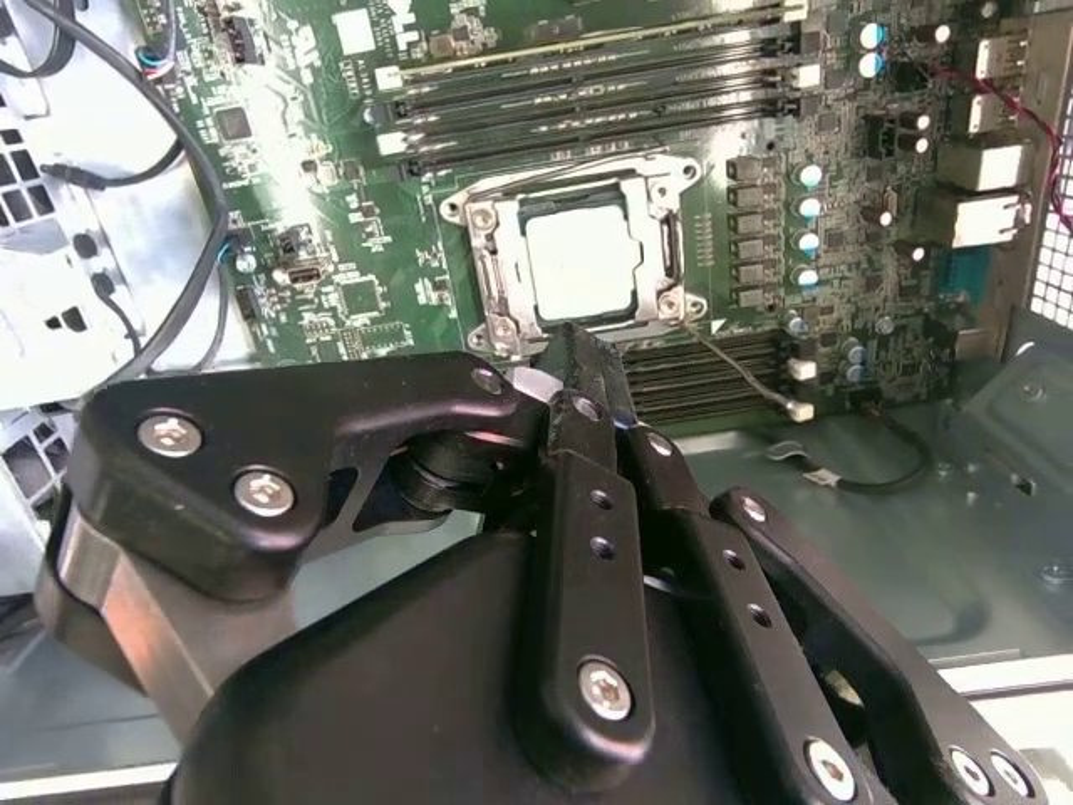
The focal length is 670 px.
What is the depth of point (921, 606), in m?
0.207
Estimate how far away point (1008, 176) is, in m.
0.236
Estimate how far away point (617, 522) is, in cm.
9.0
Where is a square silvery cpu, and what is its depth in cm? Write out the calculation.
Location: (582, 265)
Edges: (577, 208), (594, 316)
Size in pixels = √((594 − 577)² + (316 − 208)²) = 109 px
Actual size ≈ 4.5 cm
Distance from the camera = focal length × actual size / size in pixels = 670 × 4.5 / 109 = 27.7 cm
